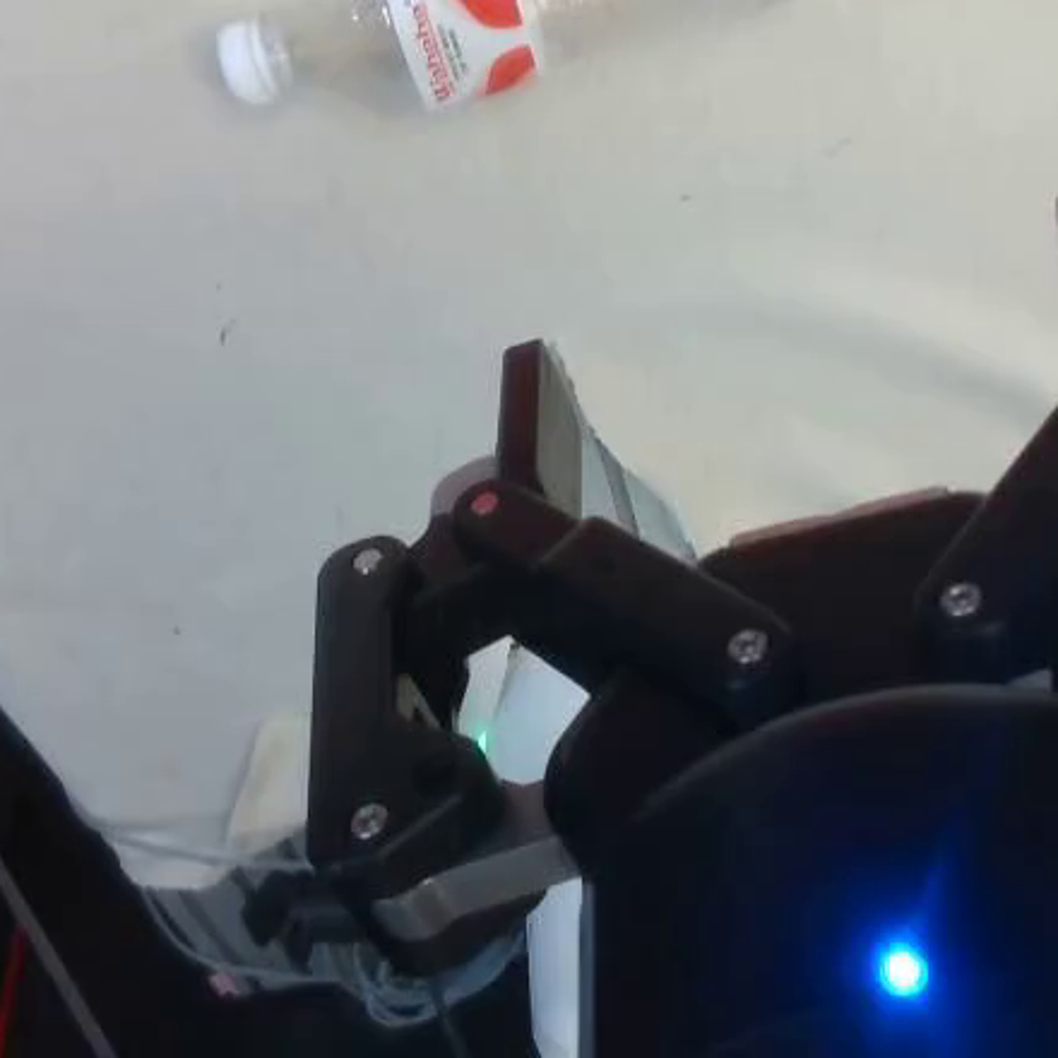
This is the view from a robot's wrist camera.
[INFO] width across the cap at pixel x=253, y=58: 2.7 centimetres
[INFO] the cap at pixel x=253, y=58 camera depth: 56.3 centimetres
